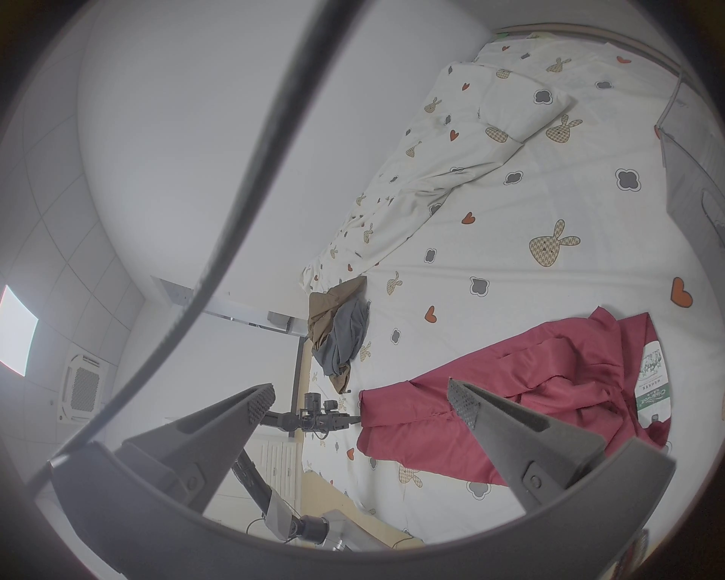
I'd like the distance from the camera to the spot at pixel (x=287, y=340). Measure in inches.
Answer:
roughly 121.0 inches
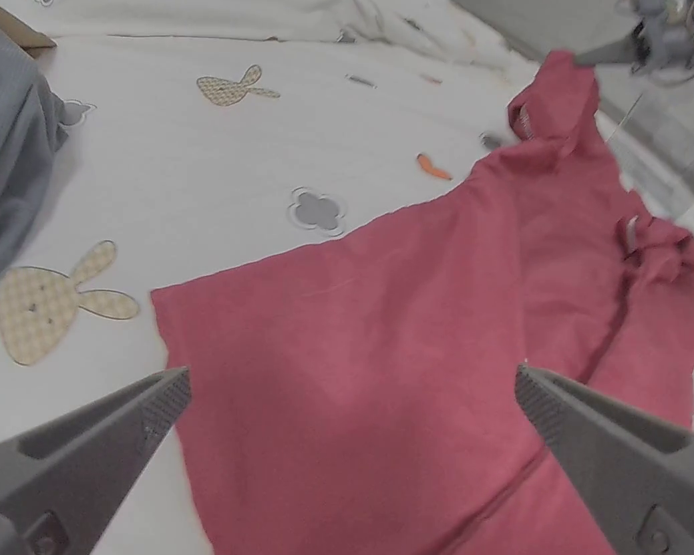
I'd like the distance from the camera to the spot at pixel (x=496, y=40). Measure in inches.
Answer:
roughly 23.9 inches
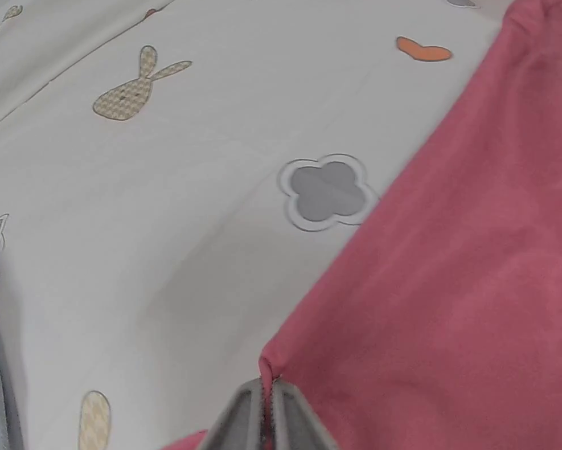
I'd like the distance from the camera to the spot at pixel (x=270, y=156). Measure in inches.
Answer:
roughly 6.1 inches
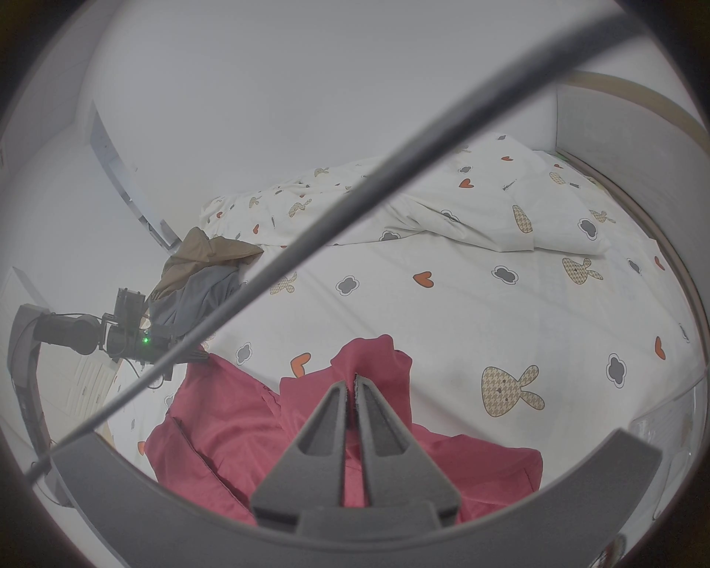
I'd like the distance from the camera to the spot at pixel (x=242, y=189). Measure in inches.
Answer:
roughly 39.6 inches
